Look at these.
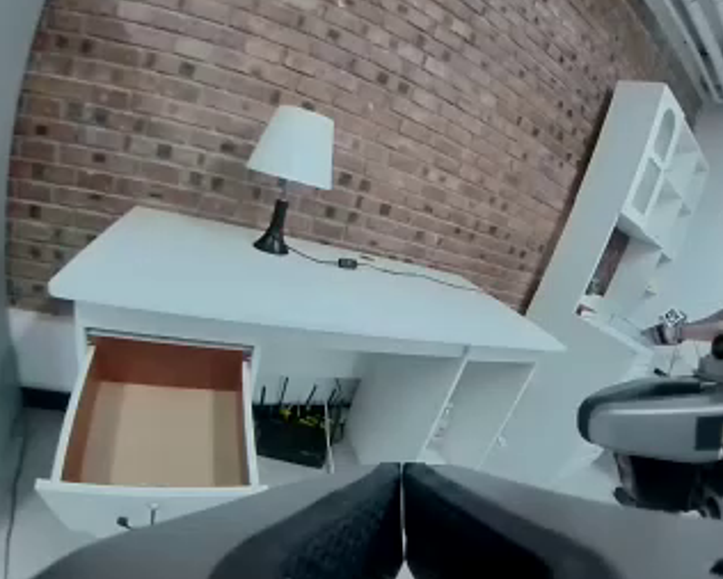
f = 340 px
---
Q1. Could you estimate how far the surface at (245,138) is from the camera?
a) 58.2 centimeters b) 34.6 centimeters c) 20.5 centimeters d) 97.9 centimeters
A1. d) 97.9 centimeters

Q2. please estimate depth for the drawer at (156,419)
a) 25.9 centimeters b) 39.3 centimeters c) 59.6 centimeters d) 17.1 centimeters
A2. c) 59.6 centimeters

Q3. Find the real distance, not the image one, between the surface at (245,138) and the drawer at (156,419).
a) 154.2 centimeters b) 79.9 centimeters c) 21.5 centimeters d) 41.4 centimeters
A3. b) 79.9 centimeters

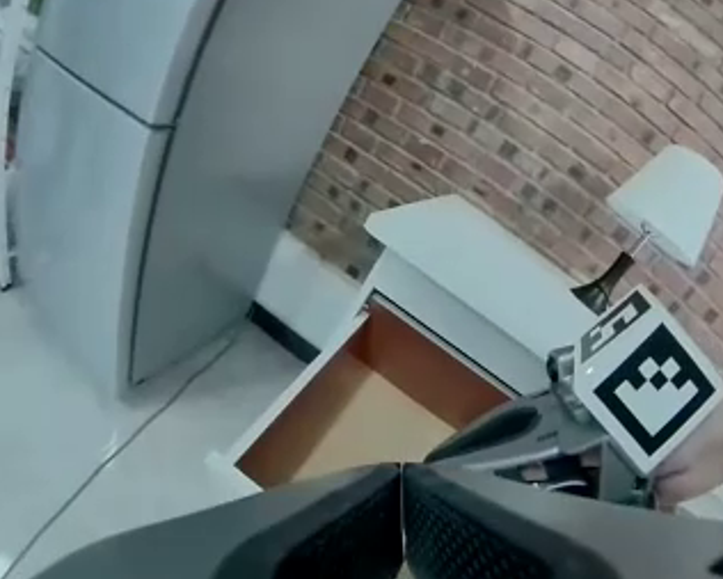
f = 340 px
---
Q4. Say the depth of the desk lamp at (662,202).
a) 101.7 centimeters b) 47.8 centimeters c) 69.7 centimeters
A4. b) 47.8 centimeters

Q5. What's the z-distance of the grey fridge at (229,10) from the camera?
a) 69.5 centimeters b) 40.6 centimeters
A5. b) 40.6 centimeters

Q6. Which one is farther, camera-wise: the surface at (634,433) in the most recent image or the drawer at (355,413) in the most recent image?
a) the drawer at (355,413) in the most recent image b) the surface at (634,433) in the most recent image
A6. a) the drawer at (355,413) in the most recent image

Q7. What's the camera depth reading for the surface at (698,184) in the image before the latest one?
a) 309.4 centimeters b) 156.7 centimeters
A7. b) 156.7 centimeters

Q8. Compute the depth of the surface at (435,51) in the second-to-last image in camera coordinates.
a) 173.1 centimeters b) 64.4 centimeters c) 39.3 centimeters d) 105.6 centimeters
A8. d) 105.6 centimeters

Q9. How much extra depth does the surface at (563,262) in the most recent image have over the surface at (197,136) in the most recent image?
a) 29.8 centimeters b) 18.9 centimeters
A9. a) 29.8 centimeters

